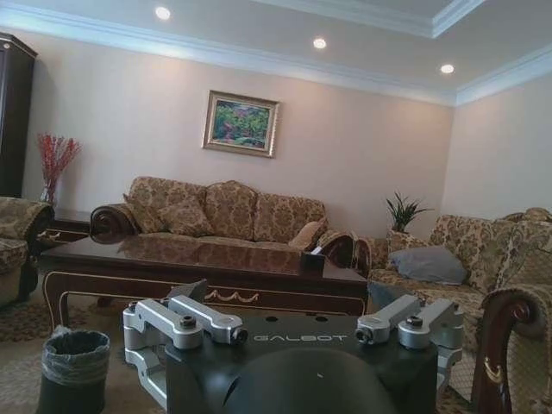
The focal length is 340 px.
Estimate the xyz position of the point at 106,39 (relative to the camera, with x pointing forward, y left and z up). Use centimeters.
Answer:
(354.8, 175.3, 180.5)

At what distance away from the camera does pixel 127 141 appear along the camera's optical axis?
3638 mm

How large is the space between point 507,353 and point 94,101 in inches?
157.81

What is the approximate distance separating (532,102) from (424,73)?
1121mm

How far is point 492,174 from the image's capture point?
346.1 cm

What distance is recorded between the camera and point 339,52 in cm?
354.4

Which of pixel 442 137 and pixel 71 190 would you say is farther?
pixel 442 137

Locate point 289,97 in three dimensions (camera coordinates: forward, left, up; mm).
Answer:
(3862, -200, 1276)

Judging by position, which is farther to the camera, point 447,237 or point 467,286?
point 447,237

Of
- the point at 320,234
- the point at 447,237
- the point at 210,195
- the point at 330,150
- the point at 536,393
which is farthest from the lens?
the point at 330,150

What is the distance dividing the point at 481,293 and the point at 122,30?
13.355ft

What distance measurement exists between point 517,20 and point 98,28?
3868mm

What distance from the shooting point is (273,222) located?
3.541 metres

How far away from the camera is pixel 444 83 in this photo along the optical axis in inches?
157.57

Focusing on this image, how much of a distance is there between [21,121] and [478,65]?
15.330 ft

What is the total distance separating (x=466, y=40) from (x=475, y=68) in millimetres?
666

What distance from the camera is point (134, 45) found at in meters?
3.591

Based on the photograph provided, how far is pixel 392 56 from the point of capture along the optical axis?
348.3cm

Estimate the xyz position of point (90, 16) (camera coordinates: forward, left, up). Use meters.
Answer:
(3.444, 1.862, 1.984)

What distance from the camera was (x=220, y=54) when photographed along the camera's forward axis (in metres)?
3.725

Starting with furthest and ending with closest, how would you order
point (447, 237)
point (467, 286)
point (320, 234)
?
point (320, 234) > point (447, 237) > point (467, 286)

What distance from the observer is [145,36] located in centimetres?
360.0
